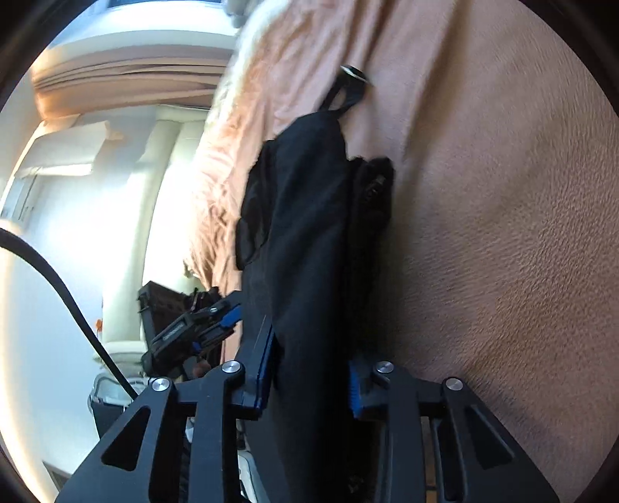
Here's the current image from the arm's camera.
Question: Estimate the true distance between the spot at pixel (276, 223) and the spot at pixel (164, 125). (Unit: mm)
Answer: 1891 mm

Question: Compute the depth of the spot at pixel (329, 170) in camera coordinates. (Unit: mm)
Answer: 97 mm

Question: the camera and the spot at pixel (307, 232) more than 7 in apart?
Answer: no

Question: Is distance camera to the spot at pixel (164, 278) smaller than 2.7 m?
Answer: yes

